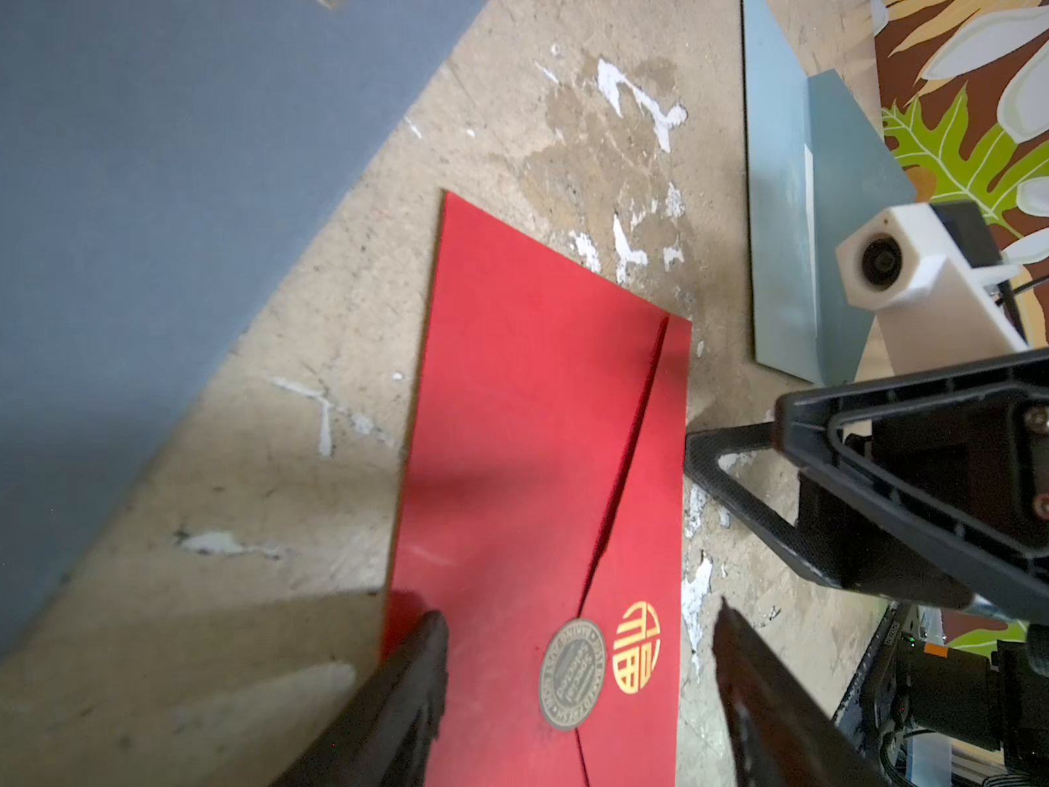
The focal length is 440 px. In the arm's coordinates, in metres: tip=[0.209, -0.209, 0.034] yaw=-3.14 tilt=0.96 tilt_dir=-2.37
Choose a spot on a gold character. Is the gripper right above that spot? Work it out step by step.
Gold character: at (635, 648)
Spot straight below the gripper: (517, 608)
Error right in the image ≈ 0.048 m
Error up in the image ≈ -0.022 m
Image right, in the arm's axes = (cos(yaw), sin(yaw)) = (cos(-3.14), sin(-3.14)) = (-1.000, -0.002)
Image up, in the arm's axes = (-sin(yaw), cos(yaw)) = (0.002, -1.000)
Move = error right × image right + error up × image up = 0.048 × (-1.000, -0.002) + (-0.022) × (0.002, -1.000) = (-0.048, 0.022) m
Target = tip + move = (0.209, -0.209) + (-0.048, 0.022) = (0.161, -0.187) m
Distance to move = √((-0.048)² + 0.022²) = 0.053 m
Lined up (within 0.02 m)? 0.053 ≥ 0.02, so no
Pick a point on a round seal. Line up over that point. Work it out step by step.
Round seal: at (572, 674)
Spot straight below the gripper: (517, 608)
Error right in the image ≈ 0.019 m
Error up in the image ≈ -0.020 m
Image right, in the arm's axes = (cos(yaw), sin(yaw)) = (cos(-3.14), sin(-3.14)) = (-1.000, -0.002)
Image up, in the arm's axes = (-sin(yaw), cos(yaw)) = (0.002, -1.000)
Move = error right × image right + error up × image up = 0.019 × (-1.000, -0.002) + (-0.020) × (0.002, -1.000) = (-0.019, 0.020) m
Target = tip + move = (0.209, -0.209) + (-0.019, 0.020) = (0.190, -0.189) m
Distance to move = √((-0.019)² + 0.020²) = 0.028 m
Lined up already (within 0.02 m)? 0.028 ≥ 0.02, so no
